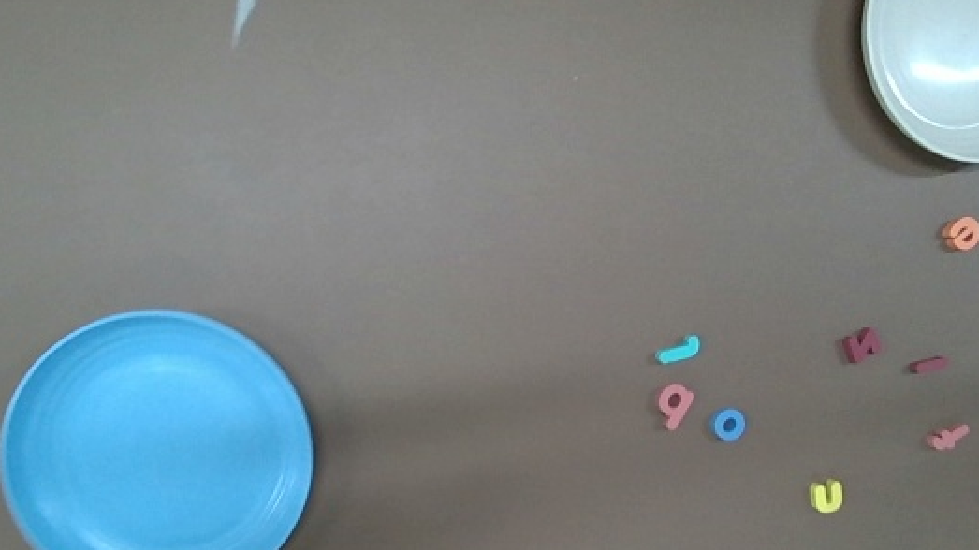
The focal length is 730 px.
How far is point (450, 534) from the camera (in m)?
0.536
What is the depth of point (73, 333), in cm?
45.7
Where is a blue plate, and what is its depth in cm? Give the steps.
Pixel: (158, 448)
Opposite edges: (0, 457), (311, 457)
Size in pixels = 311 - 0 = 311 px
True size: about 19.6 cm
Distance = focal length * true size / size in pixels = 730 * 19.6 / 311 = 46.0 cm
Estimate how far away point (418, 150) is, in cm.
49.9
